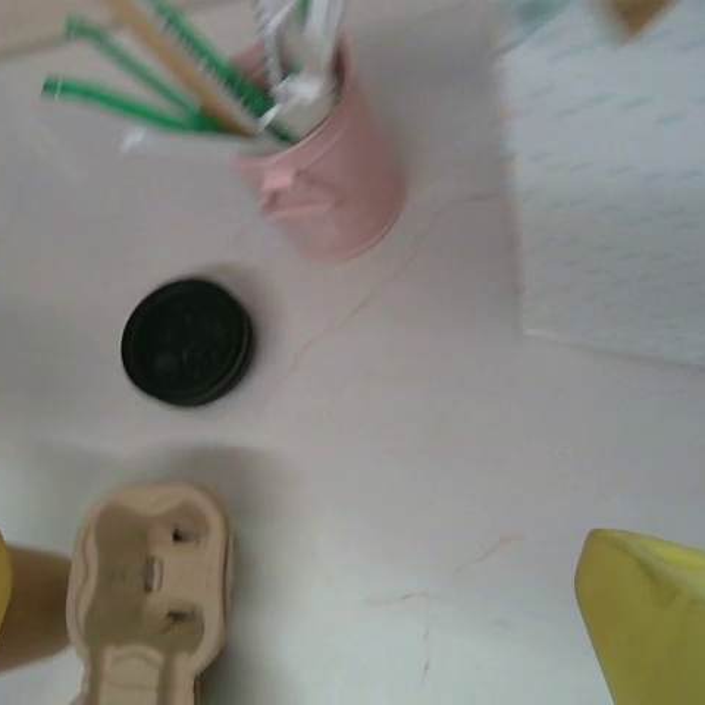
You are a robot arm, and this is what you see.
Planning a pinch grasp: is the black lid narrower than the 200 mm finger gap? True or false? true
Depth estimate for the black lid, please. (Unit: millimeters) 411 mm
